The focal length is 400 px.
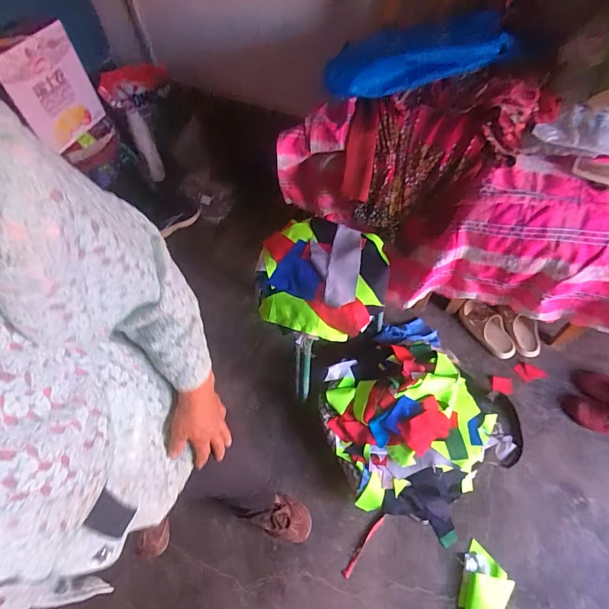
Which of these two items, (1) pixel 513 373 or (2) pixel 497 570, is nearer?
(2) pixel 497 570

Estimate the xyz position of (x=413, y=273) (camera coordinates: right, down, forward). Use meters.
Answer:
(0.286, -0.081, 1.037)

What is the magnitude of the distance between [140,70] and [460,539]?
5.709ft

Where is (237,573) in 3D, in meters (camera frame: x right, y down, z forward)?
(-0.175, 0.700, 1.031)

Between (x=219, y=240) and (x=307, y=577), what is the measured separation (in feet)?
3.475

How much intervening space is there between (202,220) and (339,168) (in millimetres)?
709

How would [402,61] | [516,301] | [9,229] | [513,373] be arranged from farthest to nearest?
[513,373] → [516,301] → [402,61] → [9,229]

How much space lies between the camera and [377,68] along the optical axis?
855 millimetres

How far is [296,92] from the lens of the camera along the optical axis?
1419mm

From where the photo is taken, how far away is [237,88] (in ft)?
5.066

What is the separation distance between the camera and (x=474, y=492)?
1.102m

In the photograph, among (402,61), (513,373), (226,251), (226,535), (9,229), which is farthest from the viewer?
(226,251)

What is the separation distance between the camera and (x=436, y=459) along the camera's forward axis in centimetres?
104.1

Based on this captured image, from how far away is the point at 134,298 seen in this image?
32.1cm

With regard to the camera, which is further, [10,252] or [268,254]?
[268,254]

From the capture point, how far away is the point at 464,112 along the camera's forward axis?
0.840 m

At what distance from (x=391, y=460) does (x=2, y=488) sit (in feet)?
3.184

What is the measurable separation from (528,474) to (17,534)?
1.227 meters

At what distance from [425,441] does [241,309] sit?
2.252 feet

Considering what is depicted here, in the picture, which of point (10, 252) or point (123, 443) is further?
point (123, 443)

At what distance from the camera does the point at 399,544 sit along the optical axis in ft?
3.408

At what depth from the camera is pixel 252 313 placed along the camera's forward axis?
131.5 cm

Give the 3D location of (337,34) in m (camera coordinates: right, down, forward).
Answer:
(0.104, -0.843, 1.236)
